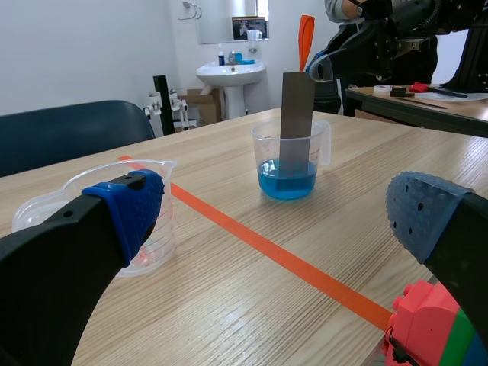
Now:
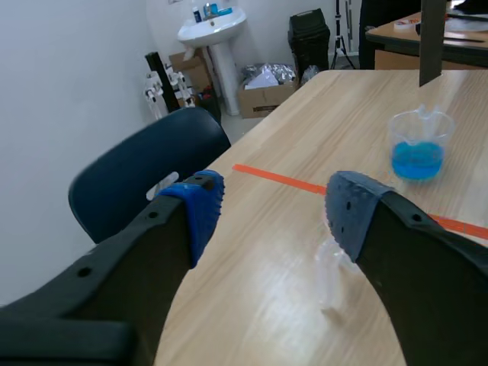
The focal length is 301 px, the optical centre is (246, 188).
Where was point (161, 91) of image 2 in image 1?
[159, 112]
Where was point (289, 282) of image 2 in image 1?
hidden
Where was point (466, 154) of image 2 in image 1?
[353, 188]
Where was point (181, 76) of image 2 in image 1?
[184, 104]
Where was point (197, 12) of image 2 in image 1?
[222, 56]
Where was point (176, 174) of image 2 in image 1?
hidden
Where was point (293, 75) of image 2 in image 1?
hidden
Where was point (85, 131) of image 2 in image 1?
hidden
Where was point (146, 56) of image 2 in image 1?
[154, 77]
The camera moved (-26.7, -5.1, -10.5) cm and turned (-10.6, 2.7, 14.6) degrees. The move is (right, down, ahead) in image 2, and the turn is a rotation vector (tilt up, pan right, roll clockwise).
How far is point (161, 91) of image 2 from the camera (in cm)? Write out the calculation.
In image 1: (159, 112)
Lens distortion: small
Corrected for the turn = (159, 112) rotated by (10.6, -2.7, -14.6) degrees = (113, 77)
Shift in x = 113 - 161 = -48 px
Pixels from centre = 113 - 246 = -133 px
Depth = (focal length · move right - pixels from centre · move ahead) / shift = (301 · (-26.7) - (-133) · (-10.5)) / (-48) = (-8036.7 - 1396.5) / (-48) = -9433.2 / (-48) = 196.5 cm
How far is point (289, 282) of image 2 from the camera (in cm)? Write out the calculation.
In image 1: hidden, so can't triangulate
Depth ≈ 40.5 cm
